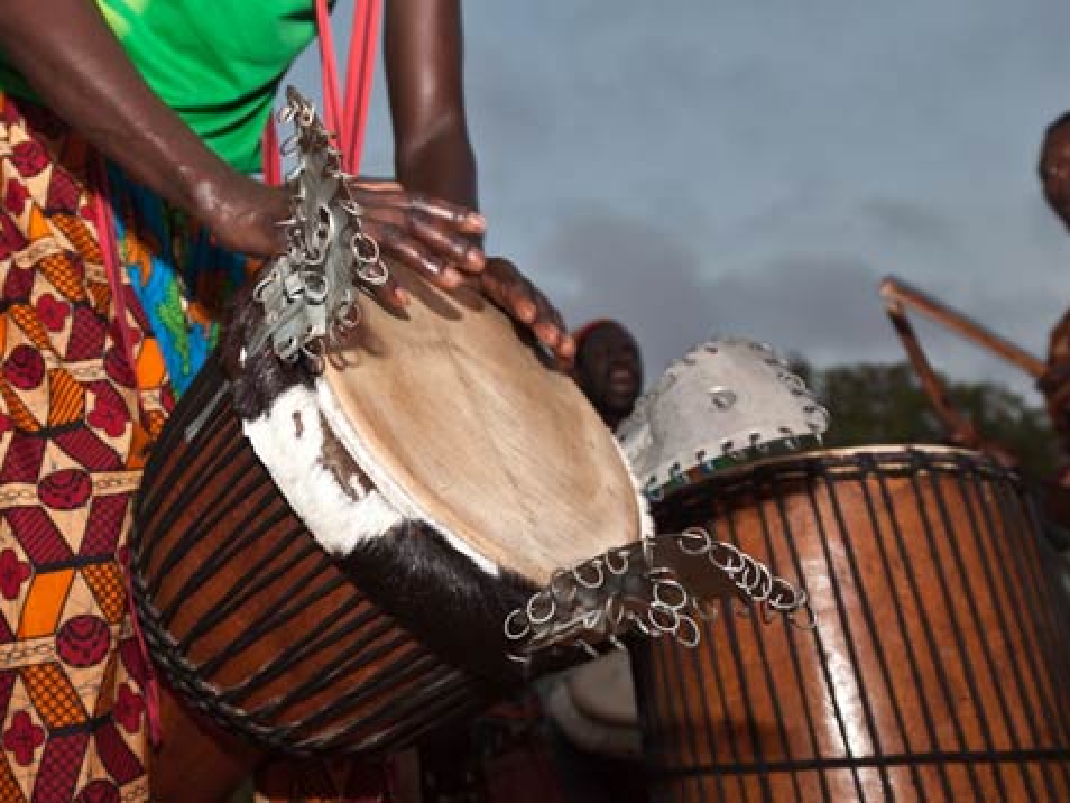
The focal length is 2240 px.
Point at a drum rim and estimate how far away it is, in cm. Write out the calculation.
Position in the image: (849, 458)
Edges: (665, 490), (1006, 467)
Size in pixels = √((1006 − 665)² + (490 − 467)²) = 342 px
Real size ≈ 36.4 cm
Distance = focal length × real size / size in pixels = 2240 × 36.4 / 342 = 238.4 cm
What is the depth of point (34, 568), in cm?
183.4
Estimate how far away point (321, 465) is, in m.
1.630
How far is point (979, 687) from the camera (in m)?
2.303
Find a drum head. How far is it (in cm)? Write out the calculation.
Position in the image: (481, 434)
Edges: (357, 326), (615, 546)
Size in pixels = √((615 − 357)² + (546 − 326)²) = 339 px
Real size ≈ 26.7 cm
Distance = focal length × real size / size in pixels = 2240 × 26.7 / 339 = 176.4 cm
